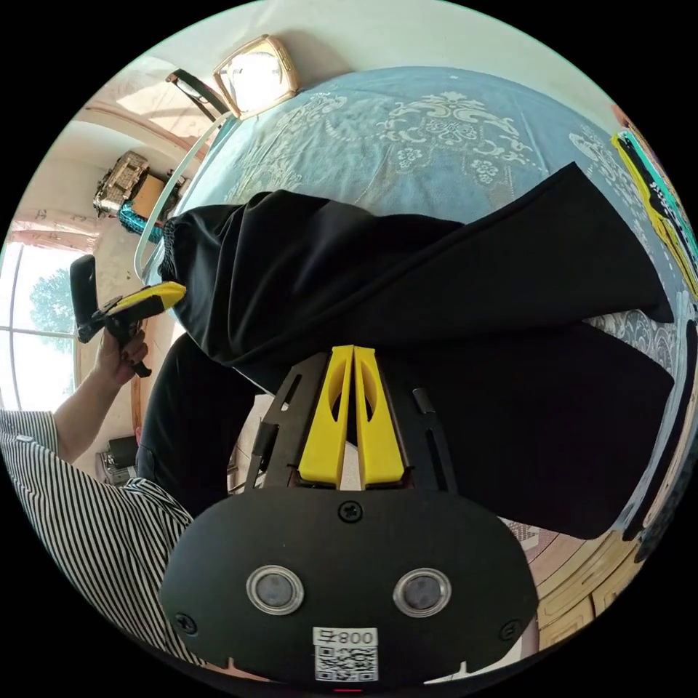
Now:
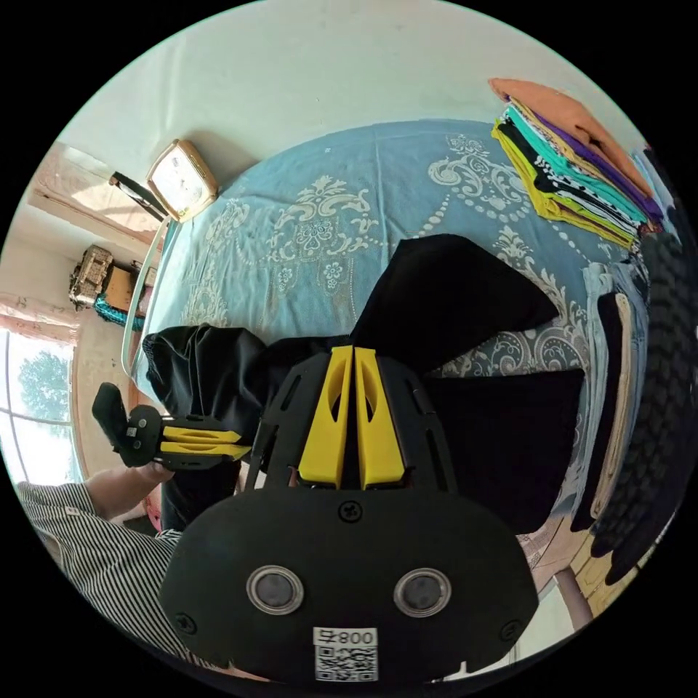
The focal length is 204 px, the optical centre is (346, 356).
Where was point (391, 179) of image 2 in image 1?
[535, 124]
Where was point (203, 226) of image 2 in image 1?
[273, 117]
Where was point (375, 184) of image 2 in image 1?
[519, 120]
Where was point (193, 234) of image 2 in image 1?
[258, 125]
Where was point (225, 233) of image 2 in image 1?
[308, 117]
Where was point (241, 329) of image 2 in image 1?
[325, 202]
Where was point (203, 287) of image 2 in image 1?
[264, 166]
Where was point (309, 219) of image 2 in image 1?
[442, 117]
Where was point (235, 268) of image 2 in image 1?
[323, 144]
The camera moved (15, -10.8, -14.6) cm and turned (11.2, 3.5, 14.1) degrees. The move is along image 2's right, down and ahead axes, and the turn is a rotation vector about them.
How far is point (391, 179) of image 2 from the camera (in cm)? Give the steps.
Match in image 1: (535, 124)
Lens distortion: too large to triangulate
Depth by eye ≈ 37.3 cm
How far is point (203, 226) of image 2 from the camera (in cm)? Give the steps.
Match in image 1: (273, 117)
Lens distortion: too large to triangulate
Depth by eye ≈ 66.6 cm
